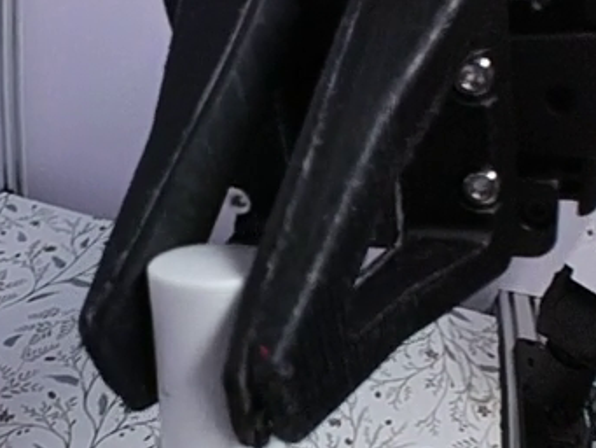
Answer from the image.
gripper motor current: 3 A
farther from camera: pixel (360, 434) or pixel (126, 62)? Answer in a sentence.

Measured from the camera, the farther of pixel (360, 434) and pixel (126, 62) is pixel (126, 62).

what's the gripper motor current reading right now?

3 A

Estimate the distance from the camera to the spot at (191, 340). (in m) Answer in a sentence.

The distance from the camera to the spot at (191, 340) is 0.066 metres.

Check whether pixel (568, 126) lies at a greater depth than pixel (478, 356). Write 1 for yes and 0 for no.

0

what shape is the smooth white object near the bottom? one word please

cylinder

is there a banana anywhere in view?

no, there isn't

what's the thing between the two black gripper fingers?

a white cylinder

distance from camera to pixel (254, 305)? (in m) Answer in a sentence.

The distance between the lens and pixel (254, 305) is 0.063 metres.

